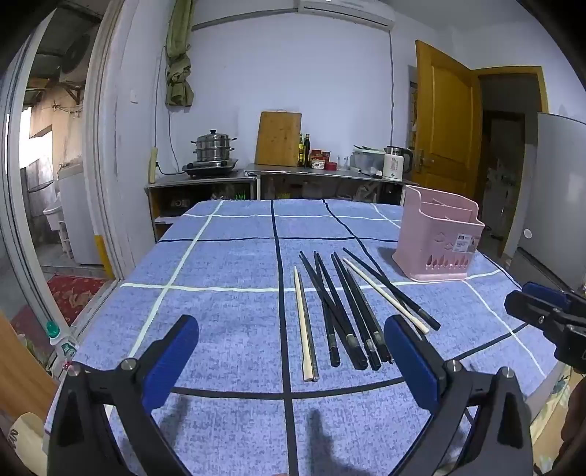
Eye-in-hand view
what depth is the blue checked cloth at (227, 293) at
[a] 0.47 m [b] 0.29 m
b

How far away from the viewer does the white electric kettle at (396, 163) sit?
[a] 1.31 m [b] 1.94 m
a

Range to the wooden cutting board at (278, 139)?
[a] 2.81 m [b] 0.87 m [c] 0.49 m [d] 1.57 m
d

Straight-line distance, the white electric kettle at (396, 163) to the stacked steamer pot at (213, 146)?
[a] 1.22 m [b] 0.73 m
a

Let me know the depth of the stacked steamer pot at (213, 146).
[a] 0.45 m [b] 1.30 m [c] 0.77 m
b

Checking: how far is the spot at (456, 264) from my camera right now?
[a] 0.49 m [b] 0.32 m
b

